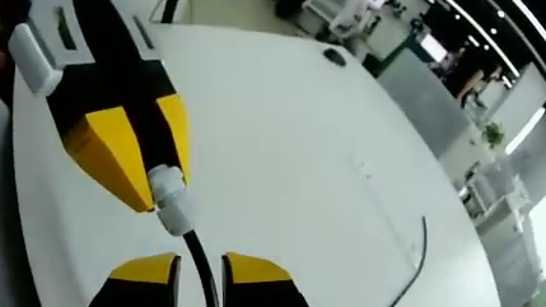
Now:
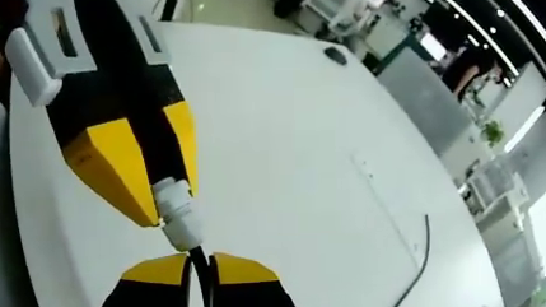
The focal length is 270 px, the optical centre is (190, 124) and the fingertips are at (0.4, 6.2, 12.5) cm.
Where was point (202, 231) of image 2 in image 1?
[195, 216]
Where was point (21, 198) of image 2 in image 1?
[23, 195]
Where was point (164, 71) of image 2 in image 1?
[157, 66]
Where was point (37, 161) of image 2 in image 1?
[41, 161]
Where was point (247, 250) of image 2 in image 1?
[252, 249]
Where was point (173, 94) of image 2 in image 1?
[166, 88]
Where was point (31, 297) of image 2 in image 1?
[31, 291]
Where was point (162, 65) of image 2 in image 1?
[155, 61]
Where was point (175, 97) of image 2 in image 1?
[167, 90]
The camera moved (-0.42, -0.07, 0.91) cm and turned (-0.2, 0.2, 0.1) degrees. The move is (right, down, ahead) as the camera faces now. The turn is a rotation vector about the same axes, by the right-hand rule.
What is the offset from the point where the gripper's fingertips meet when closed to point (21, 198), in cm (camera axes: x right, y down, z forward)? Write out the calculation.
In image 1: (23, 195)
Lens distortion: too large to triangulate
Depth: about 24.7 cm
Right of the camera: about -18.7 cm
Down from the camera: about 8.1 cm
From the fingertips = (right, down, depth) - fingertips = (-18.7, 8.1, 24.7) - (0.4, 6.2, 12.5) = (-19.1, 1.9, 12.2) cm
Would the fingertips close on that exact spot? no
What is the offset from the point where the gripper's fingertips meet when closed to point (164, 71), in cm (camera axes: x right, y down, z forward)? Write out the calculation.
In image 1: (157, 66)
Lens distortion: small
Corrected for the turn = (157, 66) rotated by (0.2, -0.2, -0.1) degrees = (156, 65)
Disparity in x = 156 - 164 = -8 px, too small to triangulate
Depth: about 13.1 cm
Right of the camera = (x - centre x) * depth / focal length = (164 - 190) * 13.1 / 270 = -1.3 cm
Down from the camera = (y - centre y) * depth / focal length = (71 - 124) * 13.1 / 270 = -2.6 cm
From the fingertips = (right, down, depth) - fingertips = (-1.3, -2.6, 13.1) - (0.4, 6.2, 12.5) = (-1.7, -8.8, 0.6) cm
Would the fingertips close on that exact spot? no
